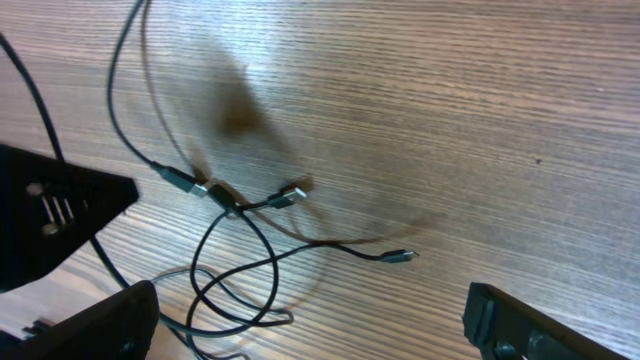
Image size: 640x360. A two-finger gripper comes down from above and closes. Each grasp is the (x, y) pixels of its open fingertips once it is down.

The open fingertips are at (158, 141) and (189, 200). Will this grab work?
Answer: No

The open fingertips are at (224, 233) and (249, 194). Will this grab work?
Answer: No

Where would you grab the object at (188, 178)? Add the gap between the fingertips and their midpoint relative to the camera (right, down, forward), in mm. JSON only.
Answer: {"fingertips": [[187, 206], [206, 163]], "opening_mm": 49, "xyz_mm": [-102, 5, 275]}

